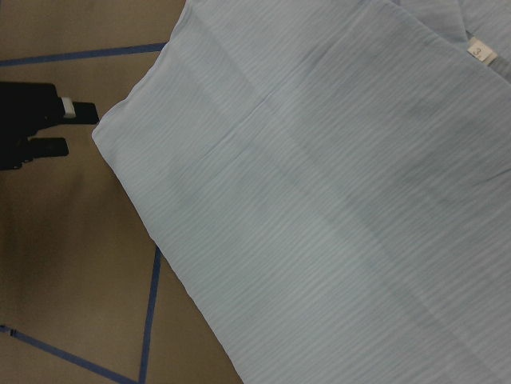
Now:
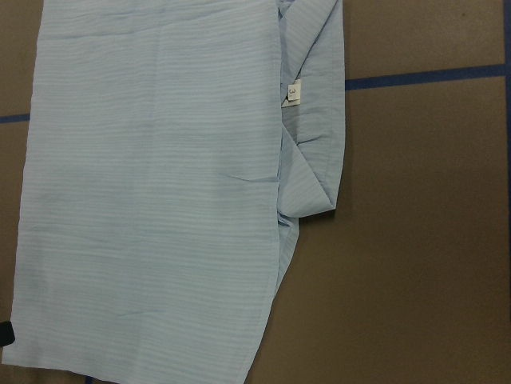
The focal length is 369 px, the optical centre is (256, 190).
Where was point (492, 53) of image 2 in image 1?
out of view
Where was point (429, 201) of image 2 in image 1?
out of view
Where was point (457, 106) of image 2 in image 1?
out of view
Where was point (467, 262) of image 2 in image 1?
out of view
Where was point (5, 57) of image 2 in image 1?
out of view
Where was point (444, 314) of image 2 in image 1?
out of view
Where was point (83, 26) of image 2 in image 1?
out of view
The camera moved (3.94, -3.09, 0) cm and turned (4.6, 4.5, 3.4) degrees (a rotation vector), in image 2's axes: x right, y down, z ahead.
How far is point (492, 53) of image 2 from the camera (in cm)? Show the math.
Match in image 1: out of view, so can't triangulate
Depth ≈ 29.7 cm
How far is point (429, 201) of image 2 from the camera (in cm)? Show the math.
Match in image 1: out of view, so can't triangulate
Depth ≈ 29.9 cm
